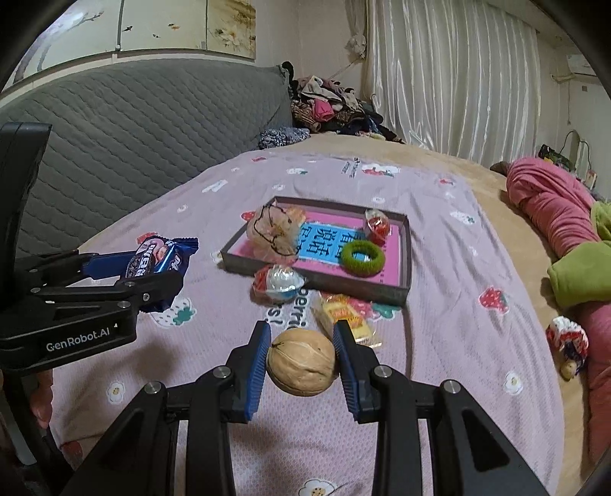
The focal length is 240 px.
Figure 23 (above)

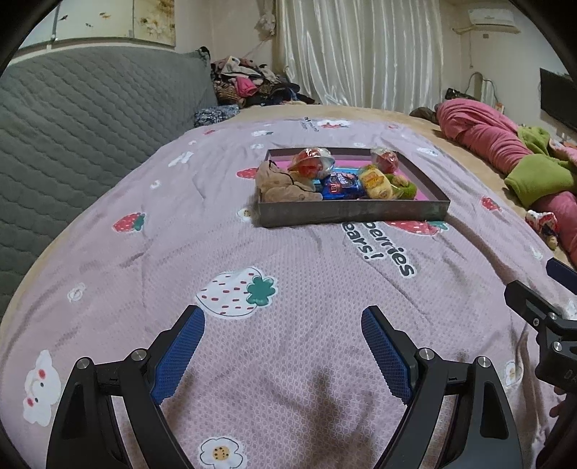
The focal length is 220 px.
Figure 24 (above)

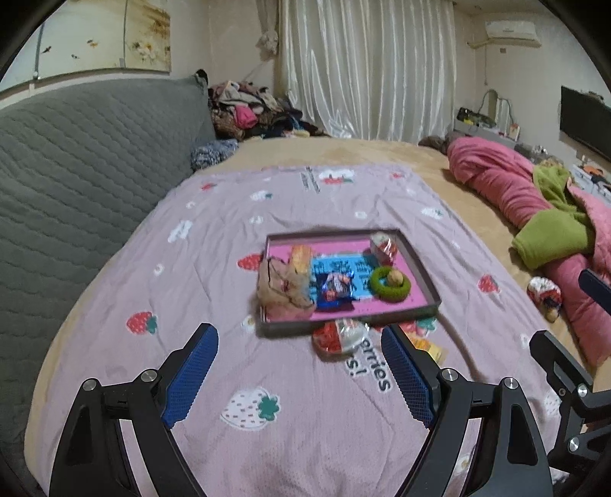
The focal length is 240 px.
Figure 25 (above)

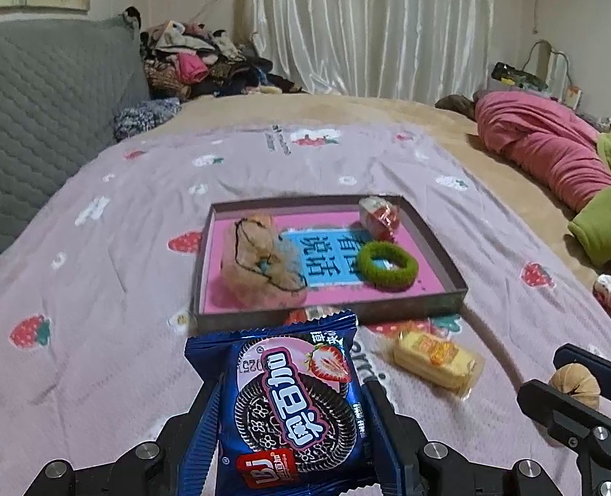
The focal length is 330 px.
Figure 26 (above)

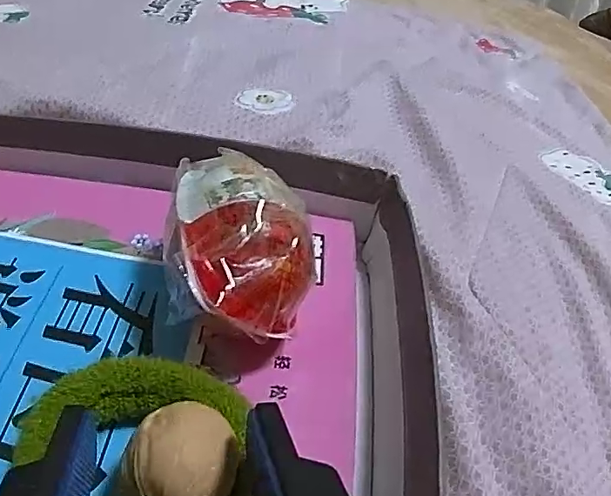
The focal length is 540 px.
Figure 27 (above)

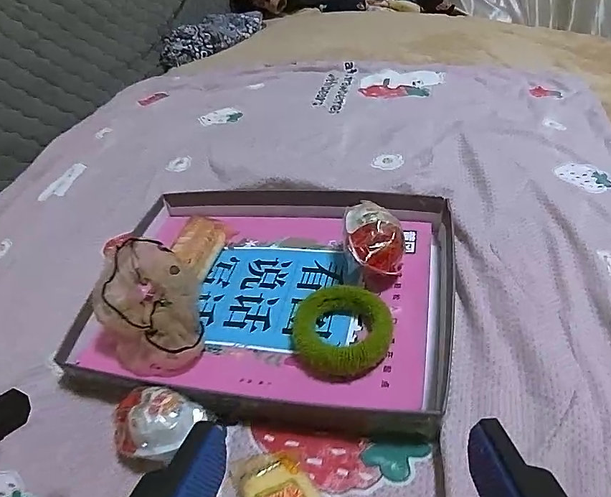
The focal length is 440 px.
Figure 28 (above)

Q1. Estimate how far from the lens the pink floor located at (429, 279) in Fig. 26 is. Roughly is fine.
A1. About 40cm

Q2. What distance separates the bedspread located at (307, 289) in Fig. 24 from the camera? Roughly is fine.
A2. About 21cm

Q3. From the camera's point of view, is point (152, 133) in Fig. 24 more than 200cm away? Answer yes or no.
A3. No

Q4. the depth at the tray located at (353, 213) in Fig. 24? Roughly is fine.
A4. About 30cm

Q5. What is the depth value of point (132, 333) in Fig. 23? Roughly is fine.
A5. About 9cm

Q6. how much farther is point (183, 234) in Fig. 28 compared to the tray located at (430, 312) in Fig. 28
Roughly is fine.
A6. About 9cm

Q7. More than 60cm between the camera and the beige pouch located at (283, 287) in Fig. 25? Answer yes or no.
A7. No

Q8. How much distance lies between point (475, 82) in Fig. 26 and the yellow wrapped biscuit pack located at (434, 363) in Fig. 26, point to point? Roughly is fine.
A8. About 331cm

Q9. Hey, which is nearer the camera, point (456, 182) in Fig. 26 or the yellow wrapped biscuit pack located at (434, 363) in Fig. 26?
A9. The yellow wrapped biscuit pack located at (434, 363) in Fig. 26

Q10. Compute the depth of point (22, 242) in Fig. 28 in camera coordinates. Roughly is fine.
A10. About 51cm

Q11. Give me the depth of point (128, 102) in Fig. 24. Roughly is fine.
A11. About 54cm

